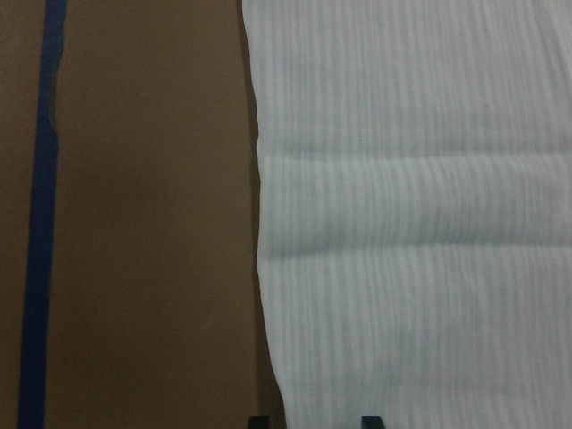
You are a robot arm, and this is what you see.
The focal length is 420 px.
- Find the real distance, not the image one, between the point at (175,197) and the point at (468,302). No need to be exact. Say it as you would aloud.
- One hundred twenty-eight millimetres
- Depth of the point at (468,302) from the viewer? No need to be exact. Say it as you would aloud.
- One hundred sixty-nine millimetres
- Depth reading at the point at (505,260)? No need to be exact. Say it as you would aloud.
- One hundred seventy-four millimetres
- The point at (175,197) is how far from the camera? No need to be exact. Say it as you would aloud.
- One hundred seventy-four millimetres
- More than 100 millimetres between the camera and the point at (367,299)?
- Yes
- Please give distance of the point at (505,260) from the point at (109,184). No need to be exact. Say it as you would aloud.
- One hundred sixty-nine millimetres
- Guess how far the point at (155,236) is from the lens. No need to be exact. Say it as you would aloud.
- One hundred seventy millimetres
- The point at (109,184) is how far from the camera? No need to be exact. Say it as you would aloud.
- One hundred seventy-three millimetres
